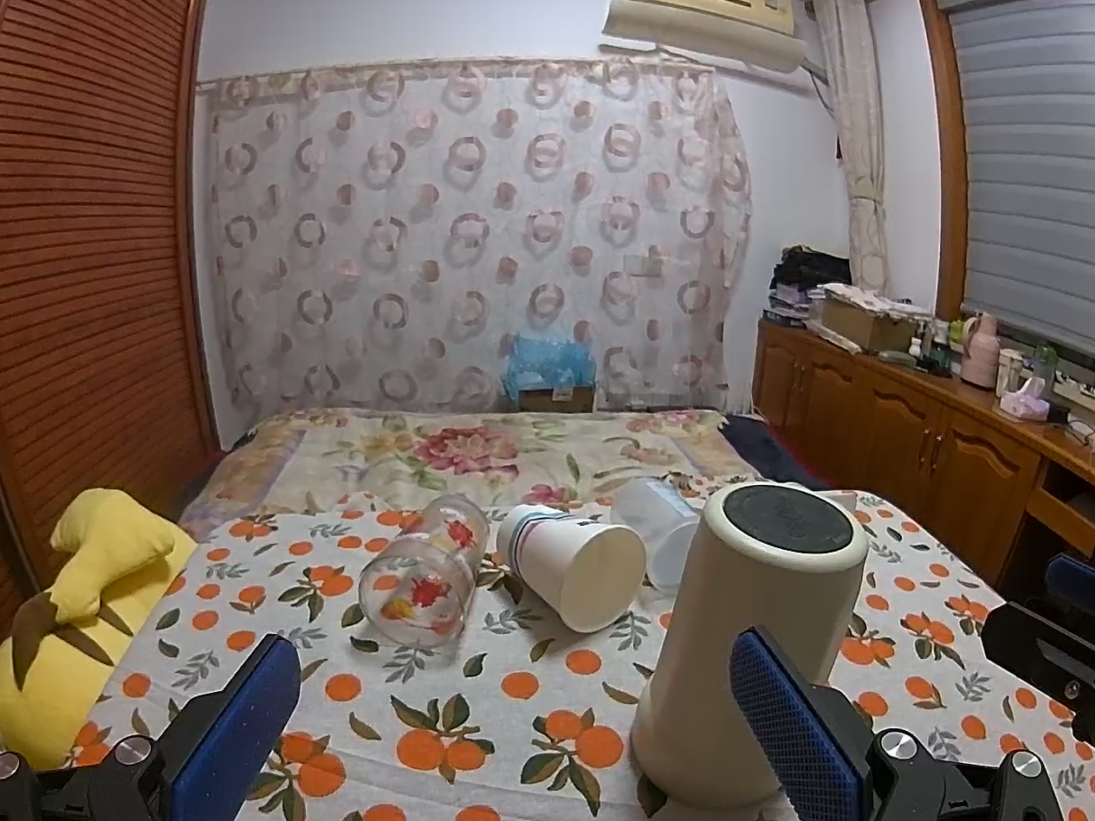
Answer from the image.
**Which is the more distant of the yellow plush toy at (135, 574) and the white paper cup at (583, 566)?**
the yellow plush toy

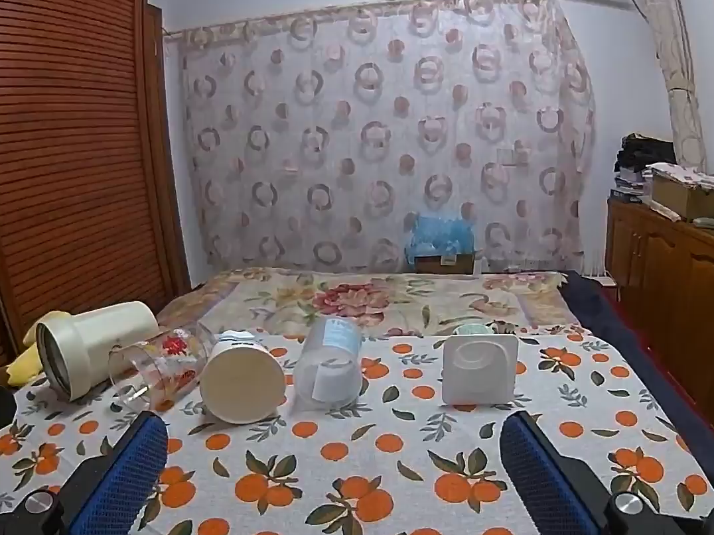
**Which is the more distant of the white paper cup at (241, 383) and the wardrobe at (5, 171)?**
the wardrobe

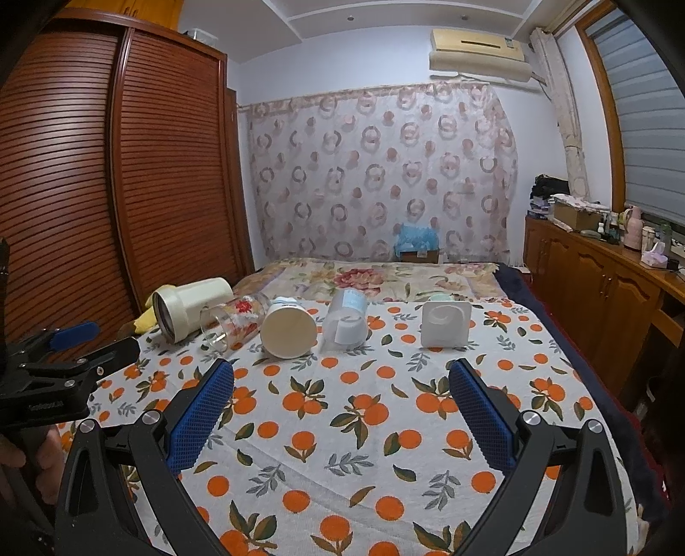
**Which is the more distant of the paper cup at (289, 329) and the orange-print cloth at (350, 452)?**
the paper cup

